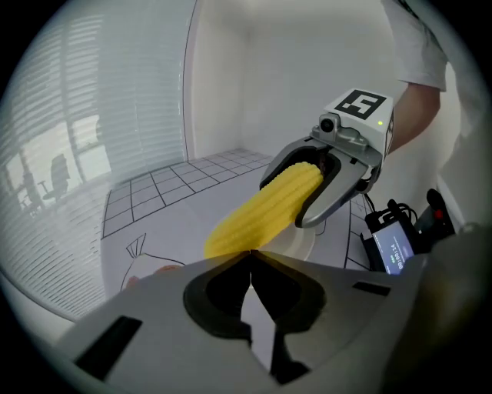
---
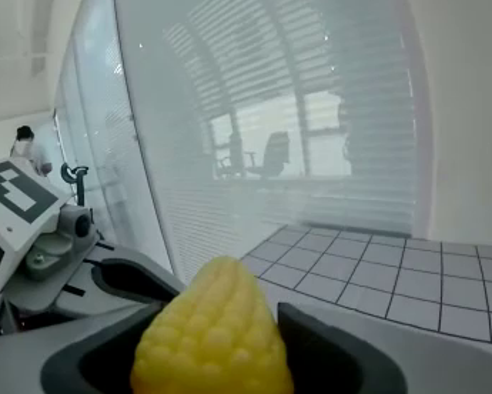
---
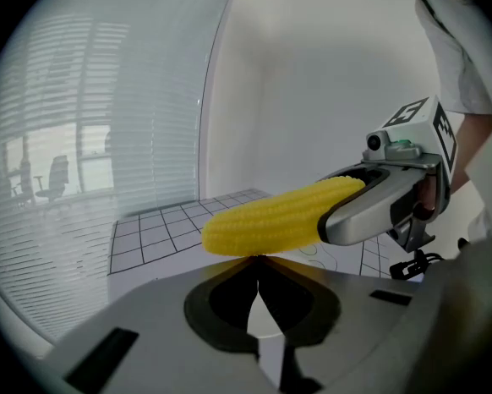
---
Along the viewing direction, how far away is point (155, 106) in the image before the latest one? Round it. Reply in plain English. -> The z-distance from the camera to point (155, 106) in the image before the latest one is 80 centimeters.
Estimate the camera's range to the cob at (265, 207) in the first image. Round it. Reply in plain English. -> Measured from the camera, the cob at (265, 207) in the first image is 10 centimeters away.
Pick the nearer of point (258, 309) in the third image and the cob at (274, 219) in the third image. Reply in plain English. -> Of point (258, 309) in the third image and the cob at (274, 219) in the third image, nearest the camera position is the cob at (274, 219) in the third image.
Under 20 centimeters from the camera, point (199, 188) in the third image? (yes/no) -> no
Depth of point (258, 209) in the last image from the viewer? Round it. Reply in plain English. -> Seen from the camera, point (258, 209) in the last image lies at a depth of 11 centimeters.
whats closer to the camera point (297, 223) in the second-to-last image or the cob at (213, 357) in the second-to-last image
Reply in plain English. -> Between point (297, 223) in the second-to-last image and the cob at (213, 357) in the second-to-last image, the one more in the foreground is the cob at (213, 357) in the second-to-last image.
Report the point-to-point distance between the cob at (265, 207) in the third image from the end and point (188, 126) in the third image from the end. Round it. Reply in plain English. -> The straight-line distance between the cob at (265, 207) in the third image from the end and point (188, 126) in the third image from the end is 42 centimeters.
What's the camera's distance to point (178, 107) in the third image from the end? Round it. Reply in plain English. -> From the lens, point (178, 107) in the third image from the end is about 30 centimeters away.
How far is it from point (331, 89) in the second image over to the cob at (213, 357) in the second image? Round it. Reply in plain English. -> Point (331, 89) in the second image and the cob at (213, 357) in the second image are 48 centimeters apart.
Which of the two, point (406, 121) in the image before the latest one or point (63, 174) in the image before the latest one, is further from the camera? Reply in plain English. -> Of point (406, 121) in the image before the latest one and point (63, 174) in the image before the latest one, the more remote from the camera is point (63, 174) in the image before the latest one.
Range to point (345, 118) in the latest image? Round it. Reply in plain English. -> The distance from the camera to point (345, 118) in the latest image is 32 centimeters.
